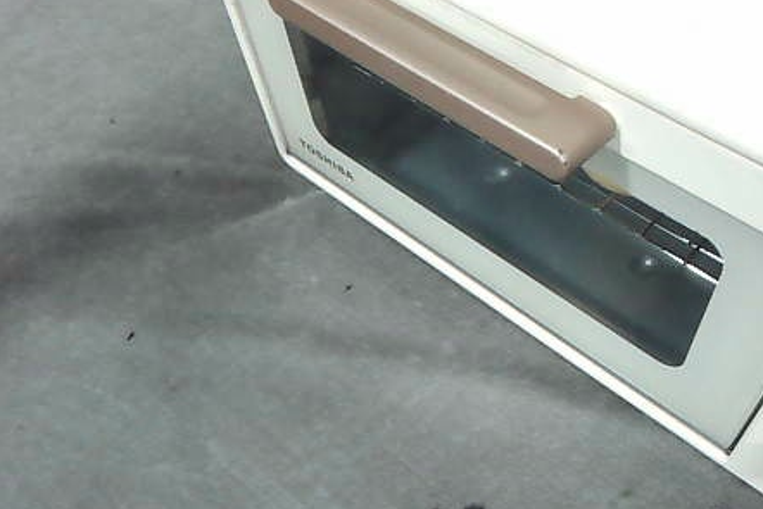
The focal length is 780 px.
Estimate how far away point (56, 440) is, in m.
0.409
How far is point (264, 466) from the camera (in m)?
0.396
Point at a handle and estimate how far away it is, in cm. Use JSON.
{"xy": [548, 130], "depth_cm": 23.8}
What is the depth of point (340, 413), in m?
0.409
